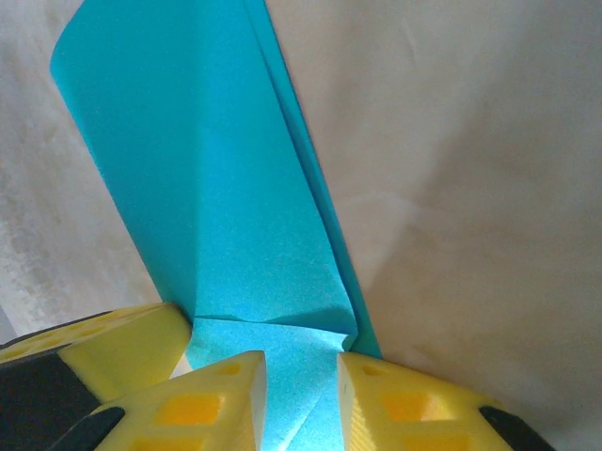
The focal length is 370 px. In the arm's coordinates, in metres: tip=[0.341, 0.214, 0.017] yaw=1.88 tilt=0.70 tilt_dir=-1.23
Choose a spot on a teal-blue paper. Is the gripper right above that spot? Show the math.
Teal-blue paper: at (176, 88)
Going straight down, the gripper lands at: (319, 354)
Offset right in the picture ≈ -0.046 m
Offset up in the picture ≈ 0.064 m
Picture right, in the arm's axes = (cos(yaw), sin(yaw)) = (cos(1.88), sin(1.88)) = (-0.304, 0.953)
Picture up, in the arm's axes = (-sin(yaw), cos(yaw)) = (-0.953, -0.304)
Move = offset right · picture right + offset up · picture up = -0.046 · (-0.304, 0.953) + 0.064 · (-0.953, -0.304) = (-0.047, -0.063) m
Goal = tip + move = (0.341, 0.214) + (-0.047, -0.063) = (0.294, 0.151) m
Distance to move = √((-0.047)² + (-0.063)²) = 0.079 m
Lined up (within 0.02 m)? 0.079 ≥ 0.02, so no
